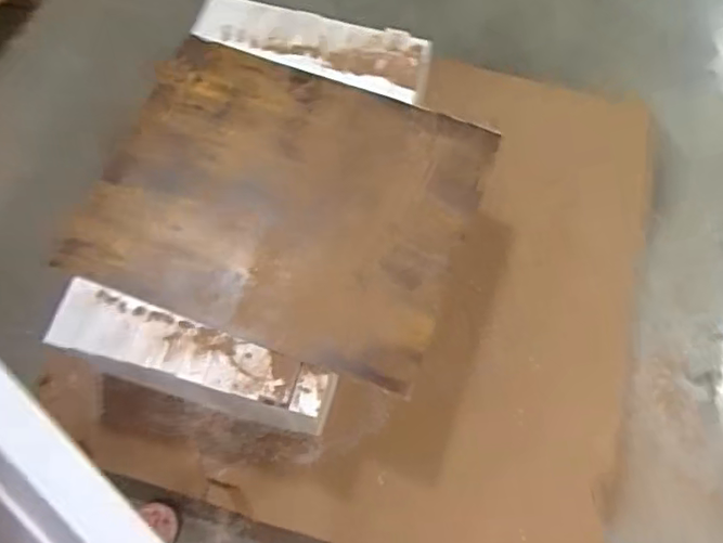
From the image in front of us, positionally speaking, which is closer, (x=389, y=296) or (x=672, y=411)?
(x=389, y=296)

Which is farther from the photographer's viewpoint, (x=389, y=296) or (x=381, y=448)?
(x=381, y=448)

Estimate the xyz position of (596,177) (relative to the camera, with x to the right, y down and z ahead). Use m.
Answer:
(0.525, -0.210, 1.419)

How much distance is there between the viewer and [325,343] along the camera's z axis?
1012mm

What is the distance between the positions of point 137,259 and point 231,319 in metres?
0.211

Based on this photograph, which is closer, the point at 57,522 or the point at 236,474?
the point at 57,522

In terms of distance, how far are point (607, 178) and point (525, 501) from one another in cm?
73.8

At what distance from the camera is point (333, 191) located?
45.24 inches

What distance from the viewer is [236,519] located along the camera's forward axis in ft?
4.126

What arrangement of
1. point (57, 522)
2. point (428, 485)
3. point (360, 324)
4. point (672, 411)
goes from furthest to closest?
point (672, 411) → point (428, 485) → point (360, 324) → point (57, 522)

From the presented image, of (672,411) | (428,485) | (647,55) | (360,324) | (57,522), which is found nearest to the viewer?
(57,522)

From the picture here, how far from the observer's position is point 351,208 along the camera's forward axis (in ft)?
3.711

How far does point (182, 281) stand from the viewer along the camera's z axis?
1.067 m

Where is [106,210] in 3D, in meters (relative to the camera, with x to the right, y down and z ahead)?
(-0.455, -0.108, 1.117)

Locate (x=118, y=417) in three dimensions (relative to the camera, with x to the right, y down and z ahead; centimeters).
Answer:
(-48.6, 29.3, 123.5)

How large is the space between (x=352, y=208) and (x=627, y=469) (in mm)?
760

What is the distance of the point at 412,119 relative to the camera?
3.900ft

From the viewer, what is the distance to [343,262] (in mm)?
1079

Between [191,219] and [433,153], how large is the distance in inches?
17.96

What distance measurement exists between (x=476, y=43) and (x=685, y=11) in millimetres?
571

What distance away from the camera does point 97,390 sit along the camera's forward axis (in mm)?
1240

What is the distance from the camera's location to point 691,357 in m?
1.391

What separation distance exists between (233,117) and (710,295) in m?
1.134
